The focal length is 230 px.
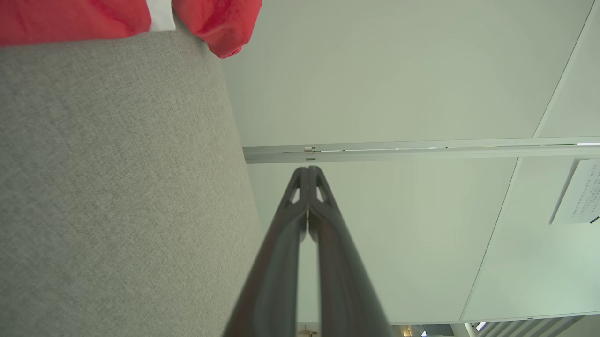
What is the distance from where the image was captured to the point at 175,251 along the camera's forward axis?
22.2 cm

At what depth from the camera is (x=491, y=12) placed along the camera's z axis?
530mm

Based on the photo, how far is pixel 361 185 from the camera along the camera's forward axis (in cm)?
85.3

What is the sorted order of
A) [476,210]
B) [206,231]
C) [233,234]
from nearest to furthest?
[206,231] → [233,234] → [476,210]

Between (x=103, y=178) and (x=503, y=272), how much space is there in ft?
4.770

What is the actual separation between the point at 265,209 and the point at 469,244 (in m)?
0.871

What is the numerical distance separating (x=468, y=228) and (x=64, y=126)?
1.176 m

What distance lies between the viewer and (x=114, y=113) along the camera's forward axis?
0.524ft

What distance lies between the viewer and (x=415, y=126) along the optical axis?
70.8cm

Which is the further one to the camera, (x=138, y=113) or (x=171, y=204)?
(x=171, y=204)

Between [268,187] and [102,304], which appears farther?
[268,187]

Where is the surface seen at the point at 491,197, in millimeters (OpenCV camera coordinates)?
(715, 139, 823)

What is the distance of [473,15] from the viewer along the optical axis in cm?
53.9

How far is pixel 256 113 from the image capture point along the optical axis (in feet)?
2.389

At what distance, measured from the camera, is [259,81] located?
0.672 meters

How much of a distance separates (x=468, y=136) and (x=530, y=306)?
1.114m

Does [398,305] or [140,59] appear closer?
[140,59]

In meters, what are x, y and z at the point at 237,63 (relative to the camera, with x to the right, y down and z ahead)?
(-0.170, -0.276, 0.648)

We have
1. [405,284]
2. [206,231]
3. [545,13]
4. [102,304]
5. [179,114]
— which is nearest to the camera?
[102,304]

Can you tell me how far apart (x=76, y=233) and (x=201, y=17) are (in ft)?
0.701

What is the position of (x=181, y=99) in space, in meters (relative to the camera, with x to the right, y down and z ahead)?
(-0.122, -0.064, 0.238)

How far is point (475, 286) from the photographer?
104.2cm

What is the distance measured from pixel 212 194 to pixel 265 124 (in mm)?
474
